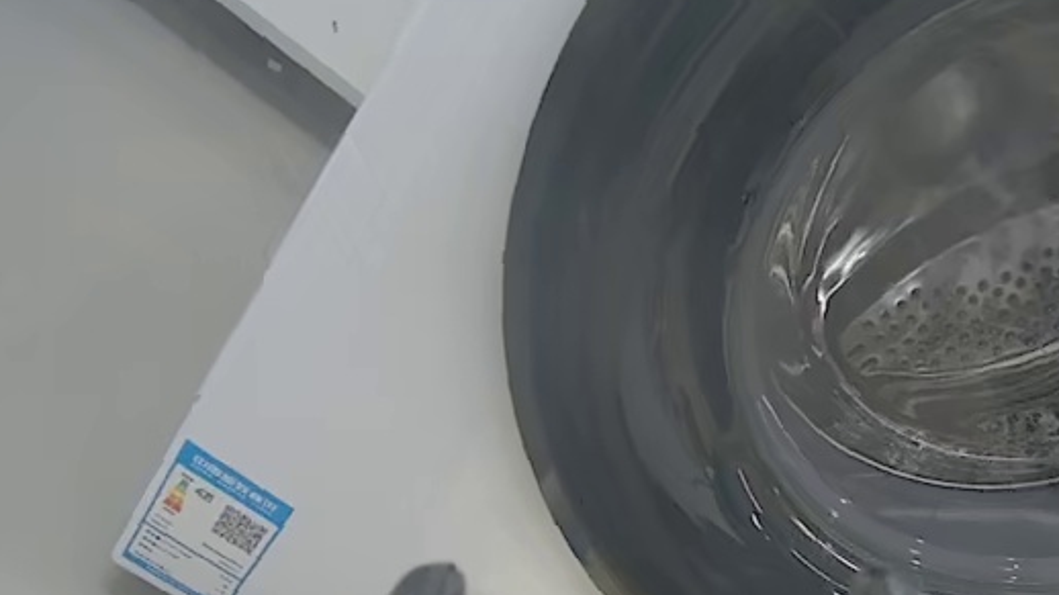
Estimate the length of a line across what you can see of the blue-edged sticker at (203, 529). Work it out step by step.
Physical size ≈ 6.2 cm
Edge pixels: (156, 499), (256, 562)
Apparent size = √((256 − 156)² + (562 − 499)²) = 118 px
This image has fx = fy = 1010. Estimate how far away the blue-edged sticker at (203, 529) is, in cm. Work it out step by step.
Distance from the camera = focal length × physical size / apparent size = 1010 × 6.2 / 118 = 53.1 cm
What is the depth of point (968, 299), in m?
0.479
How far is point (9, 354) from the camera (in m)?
0.649
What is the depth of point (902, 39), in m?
0.385
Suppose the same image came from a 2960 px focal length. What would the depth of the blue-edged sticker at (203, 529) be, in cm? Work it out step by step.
Distance from the camera = focal length × physical size / apparent size = 2960 × 6.2 / 118 = 155.5 cm
